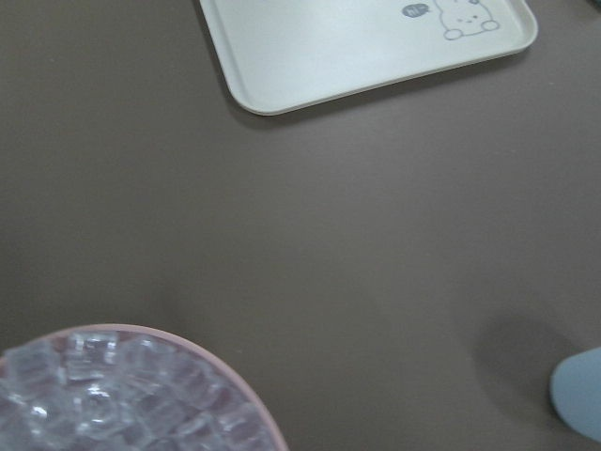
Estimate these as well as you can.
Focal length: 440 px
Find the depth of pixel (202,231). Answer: 361 millimeters
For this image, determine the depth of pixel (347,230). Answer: 355 millimeters
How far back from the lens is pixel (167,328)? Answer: 337 millimeters
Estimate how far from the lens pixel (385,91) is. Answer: 393 millimeters
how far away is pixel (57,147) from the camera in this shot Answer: 392 millimeters
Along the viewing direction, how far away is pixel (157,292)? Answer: 346 millimeters
